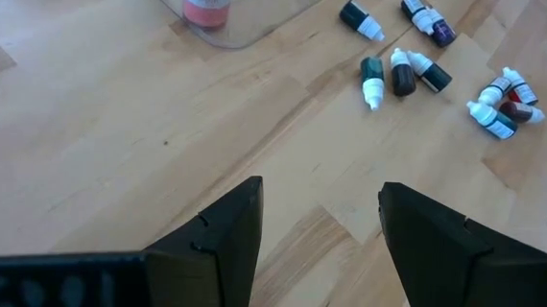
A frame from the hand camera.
Using clock directions with 12 straight ahead, is the white cap at (420, 19) nearer 3 o'clock or 9 o'clock for someone behind the camera facing the same way? Answer in JSON.
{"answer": "3 o'clock"}

If the pink-labelled bottle at (211, 6) were nudged slightly to the right from the camera's view, would the pink-labelled bottle at (211, 6) and the white cap at (420, 19) end up further apart or closer together? Answer in JSON.
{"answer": "closer together"}

